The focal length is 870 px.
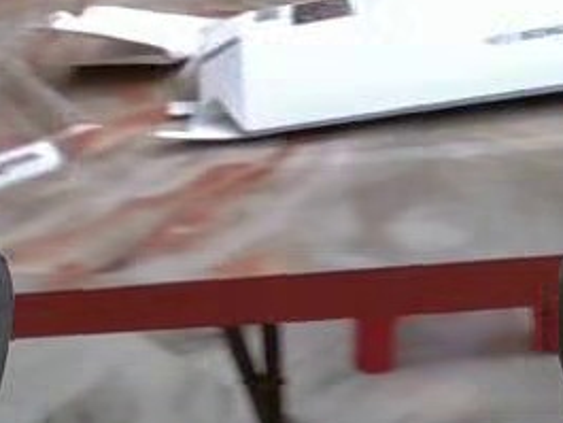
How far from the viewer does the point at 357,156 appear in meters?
0.348

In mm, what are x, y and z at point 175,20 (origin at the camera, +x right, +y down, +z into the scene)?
(-69, -123, 551)

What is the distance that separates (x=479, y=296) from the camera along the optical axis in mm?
276

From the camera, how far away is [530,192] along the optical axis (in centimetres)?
30.5

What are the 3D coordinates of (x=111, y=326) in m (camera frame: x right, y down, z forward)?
(-0.059, 0.040, 0.295)

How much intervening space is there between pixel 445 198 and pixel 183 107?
6.39 inches

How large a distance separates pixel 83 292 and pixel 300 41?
166mm

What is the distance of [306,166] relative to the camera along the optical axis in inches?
13.64

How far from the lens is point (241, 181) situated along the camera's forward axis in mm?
344

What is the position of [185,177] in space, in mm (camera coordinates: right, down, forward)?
(-40, -14, 355)

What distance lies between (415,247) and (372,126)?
100mm

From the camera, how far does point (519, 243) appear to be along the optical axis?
27.8 centimetres

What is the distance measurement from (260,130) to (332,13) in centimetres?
8.1

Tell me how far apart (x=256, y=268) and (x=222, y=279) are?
0.012 meters

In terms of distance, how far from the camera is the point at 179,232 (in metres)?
0.315

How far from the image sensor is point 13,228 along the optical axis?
34.0cm

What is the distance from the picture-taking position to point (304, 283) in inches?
11.04
